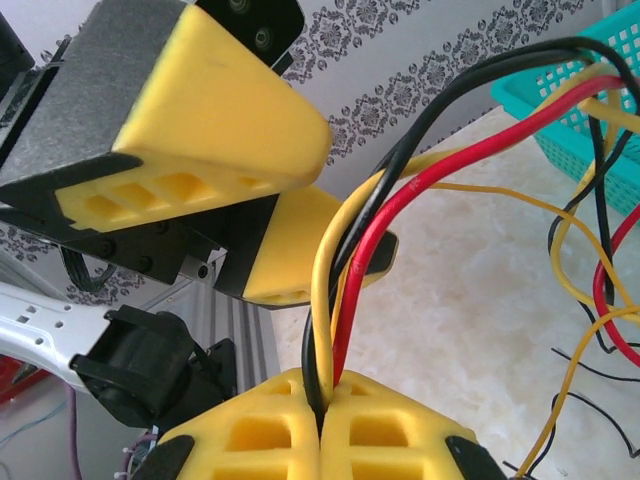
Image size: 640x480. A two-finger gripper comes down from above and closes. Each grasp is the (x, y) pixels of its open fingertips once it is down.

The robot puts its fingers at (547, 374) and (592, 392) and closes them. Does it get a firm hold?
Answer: Yes

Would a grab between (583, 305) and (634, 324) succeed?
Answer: No

